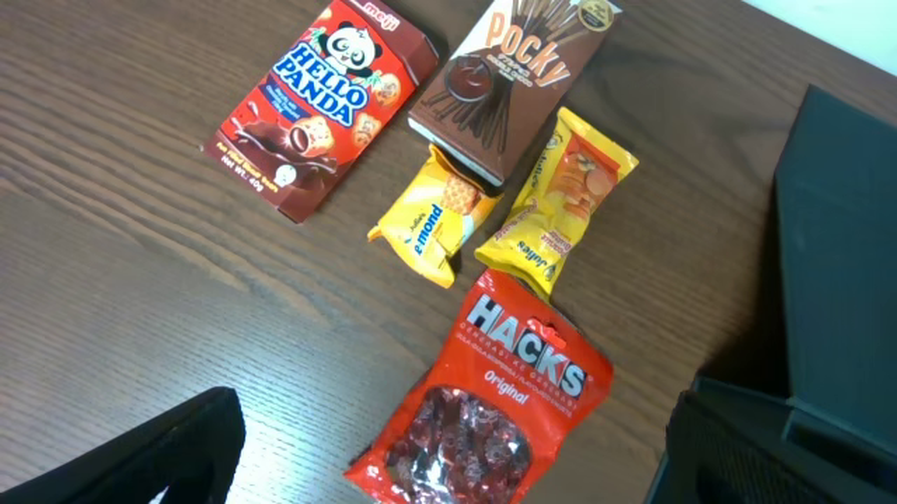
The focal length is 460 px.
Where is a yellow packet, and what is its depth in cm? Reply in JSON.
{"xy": [583, 165], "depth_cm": 29.5}
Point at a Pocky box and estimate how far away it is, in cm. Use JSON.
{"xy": [491, 98], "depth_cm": 29.6}
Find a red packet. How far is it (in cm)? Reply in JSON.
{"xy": [515, 384], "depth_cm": 28.0}
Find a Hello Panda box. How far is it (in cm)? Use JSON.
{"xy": [290, 140], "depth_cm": 26.8}
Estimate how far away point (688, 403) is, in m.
0.089
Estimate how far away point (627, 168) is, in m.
0.314
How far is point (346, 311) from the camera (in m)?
0.304
